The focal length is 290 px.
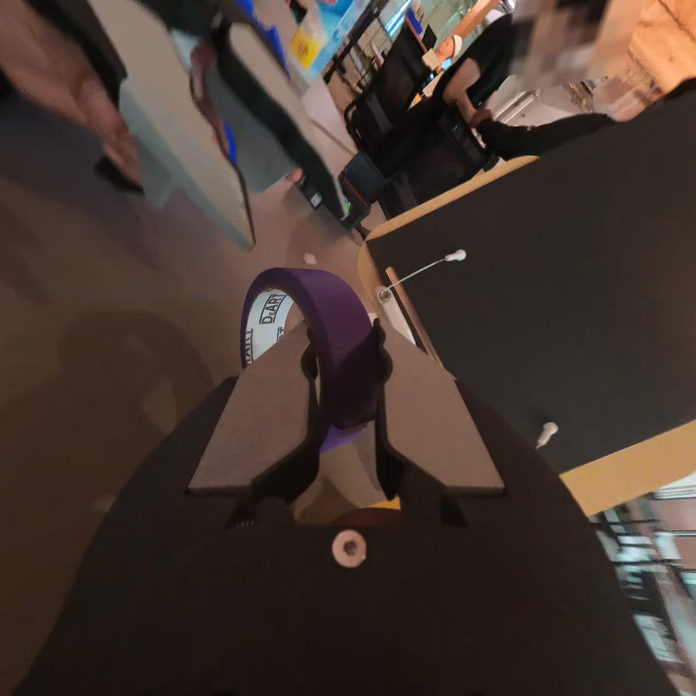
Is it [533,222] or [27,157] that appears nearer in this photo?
[27,157]

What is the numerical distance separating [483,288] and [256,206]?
10.87 inches

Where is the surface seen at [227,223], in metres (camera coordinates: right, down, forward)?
(-0.048, -0.050, 0.117)

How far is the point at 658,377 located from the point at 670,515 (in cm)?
333.3

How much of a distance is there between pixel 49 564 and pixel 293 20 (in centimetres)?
131.0

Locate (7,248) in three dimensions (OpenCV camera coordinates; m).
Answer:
(-0.190, -0.056, 0.163)

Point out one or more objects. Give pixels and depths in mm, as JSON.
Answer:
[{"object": "purple tape roll", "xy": [331, 320], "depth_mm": 116}]

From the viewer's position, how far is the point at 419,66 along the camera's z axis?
191.9cm

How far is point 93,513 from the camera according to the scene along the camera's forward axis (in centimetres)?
14.4

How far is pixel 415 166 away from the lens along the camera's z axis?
1.597 m

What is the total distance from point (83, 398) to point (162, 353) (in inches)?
2.00

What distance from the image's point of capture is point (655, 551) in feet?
8.193

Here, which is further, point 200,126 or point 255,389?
point 200,126

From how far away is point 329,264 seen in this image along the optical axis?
0.419 metres

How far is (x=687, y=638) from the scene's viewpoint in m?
1.746

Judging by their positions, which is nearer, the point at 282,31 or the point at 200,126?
the point at 200,126

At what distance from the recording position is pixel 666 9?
3.554 metres

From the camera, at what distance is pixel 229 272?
0.275 metres
